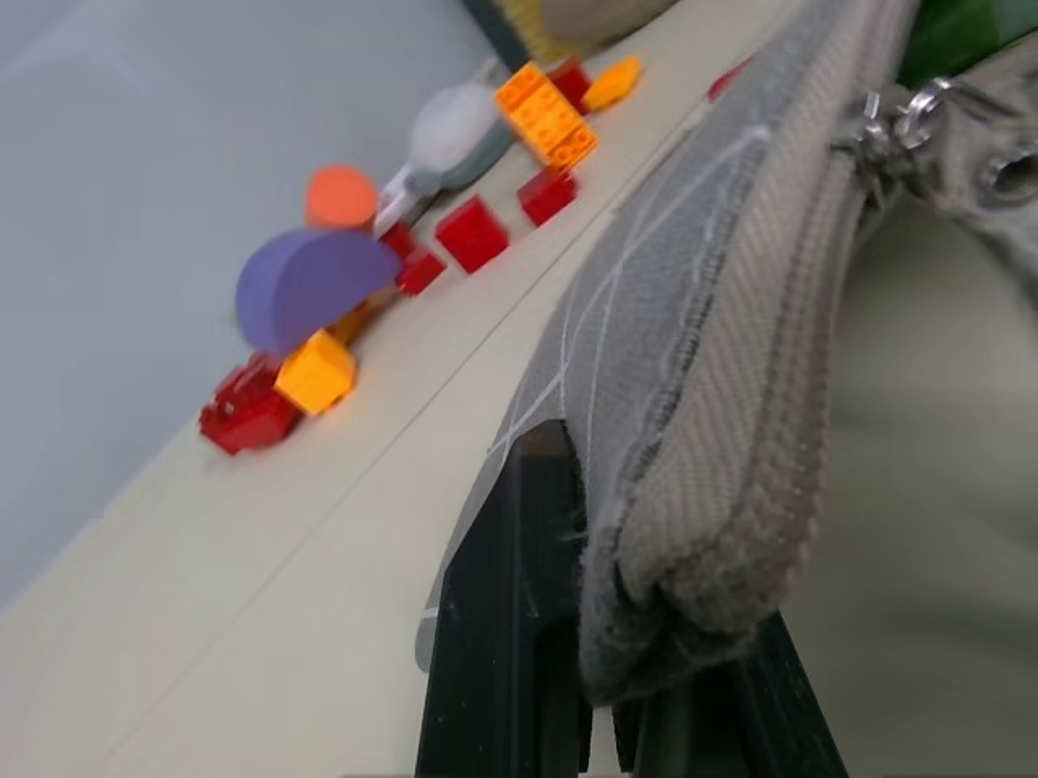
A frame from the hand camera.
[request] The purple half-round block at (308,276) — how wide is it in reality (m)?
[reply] 0.059 m
